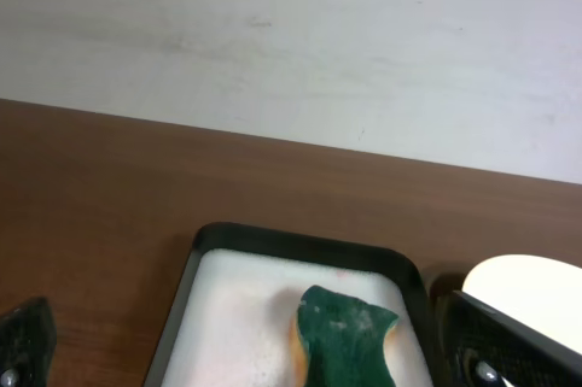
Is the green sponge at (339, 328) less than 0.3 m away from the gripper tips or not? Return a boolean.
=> True
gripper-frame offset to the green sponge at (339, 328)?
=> Right by 0.060 m, down by 0.136 m and forward by 0.121 m
